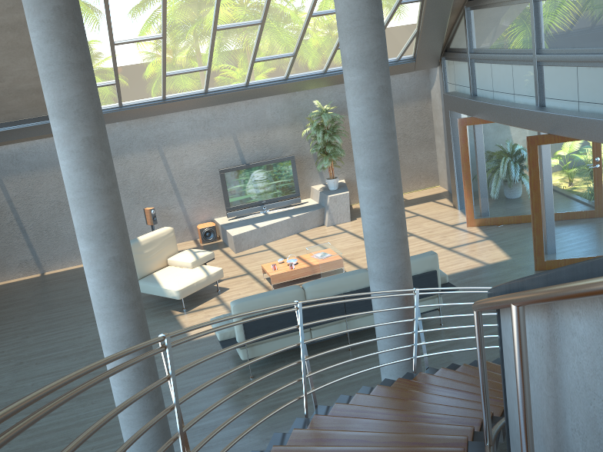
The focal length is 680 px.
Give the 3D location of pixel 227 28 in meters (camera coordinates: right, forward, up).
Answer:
(-1.13, 10.25, 3.00)

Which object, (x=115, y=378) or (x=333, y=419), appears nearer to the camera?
(x=333, y=419)

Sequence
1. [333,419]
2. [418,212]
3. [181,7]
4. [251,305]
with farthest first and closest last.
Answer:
[418,212], [181,7], [251,305], [333,419]

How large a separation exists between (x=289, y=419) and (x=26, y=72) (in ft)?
21.5

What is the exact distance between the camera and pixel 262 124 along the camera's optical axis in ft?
45.7

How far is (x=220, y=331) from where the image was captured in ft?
26.6

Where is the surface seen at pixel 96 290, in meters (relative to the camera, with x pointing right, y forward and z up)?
(-1.56, 5.21, -0.49)

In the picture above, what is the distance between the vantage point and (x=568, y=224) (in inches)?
381

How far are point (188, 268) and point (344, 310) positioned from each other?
3596mm

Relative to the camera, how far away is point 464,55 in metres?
12.2

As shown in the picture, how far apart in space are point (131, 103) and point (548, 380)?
10772 millimetres

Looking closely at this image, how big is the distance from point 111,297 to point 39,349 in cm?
520

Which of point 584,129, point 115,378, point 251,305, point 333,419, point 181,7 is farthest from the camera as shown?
point 181,7

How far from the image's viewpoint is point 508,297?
2021 millimetres

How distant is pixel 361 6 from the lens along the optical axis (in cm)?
528

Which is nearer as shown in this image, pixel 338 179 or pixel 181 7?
pixel 181 7

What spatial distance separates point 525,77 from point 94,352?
7370 mm

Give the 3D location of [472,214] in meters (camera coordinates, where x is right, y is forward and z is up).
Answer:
(3.06, 12.22, 0.20)

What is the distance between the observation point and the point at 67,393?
61.8 inches

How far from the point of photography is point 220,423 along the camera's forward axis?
23.6 feet

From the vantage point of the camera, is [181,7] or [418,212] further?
[418,212]

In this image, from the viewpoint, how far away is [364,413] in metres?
4.42

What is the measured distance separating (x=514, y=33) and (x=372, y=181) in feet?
19.2
